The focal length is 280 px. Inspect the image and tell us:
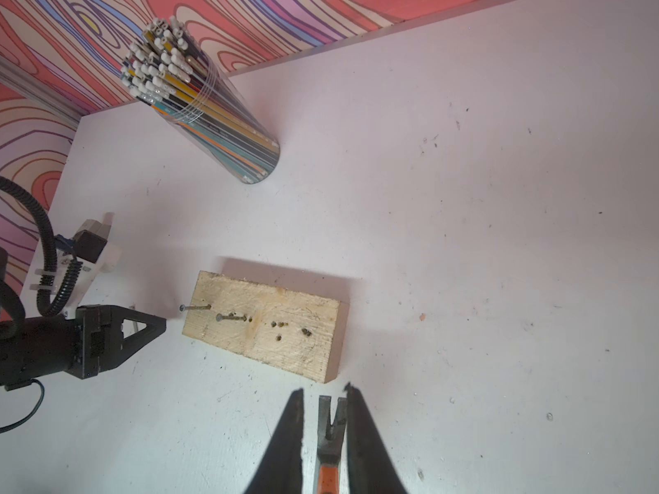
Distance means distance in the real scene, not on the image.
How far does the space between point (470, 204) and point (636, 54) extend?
8.70 inches

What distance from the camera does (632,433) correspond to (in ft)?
0.734

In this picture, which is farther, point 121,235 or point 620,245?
point 121,235

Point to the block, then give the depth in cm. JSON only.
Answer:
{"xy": [267, 325], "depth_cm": 31.4}

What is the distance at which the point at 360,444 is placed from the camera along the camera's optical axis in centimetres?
6.9

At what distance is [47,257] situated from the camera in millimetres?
291

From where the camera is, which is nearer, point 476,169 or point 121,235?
point 476,169

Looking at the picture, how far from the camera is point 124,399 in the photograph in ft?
1.338

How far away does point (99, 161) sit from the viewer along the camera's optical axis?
0.590m

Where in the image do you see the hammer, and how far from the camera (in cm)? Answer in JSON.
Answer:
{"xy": [328, 450], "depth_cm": 6.8}

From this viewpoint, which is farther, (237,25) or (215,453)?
(237,25)

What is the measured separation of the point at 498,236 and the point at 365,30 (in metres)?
0.377

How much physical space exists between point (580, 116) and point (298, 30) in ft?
1.372

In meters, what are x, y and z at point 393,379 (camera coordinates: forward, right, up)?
(0.292, 0.068, -0.131)

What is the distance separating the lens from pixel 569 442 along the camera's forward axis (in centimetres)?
23.4

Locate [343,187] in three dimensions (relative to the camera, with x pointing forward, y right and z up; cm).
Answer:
(37.3, 1.8, 7.5)

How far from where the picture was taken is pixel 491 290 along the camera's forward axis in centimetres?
28.3

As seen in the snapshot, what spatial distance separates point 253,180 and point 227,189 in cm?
5.4

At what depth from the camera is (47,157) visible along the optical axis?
2.082ft
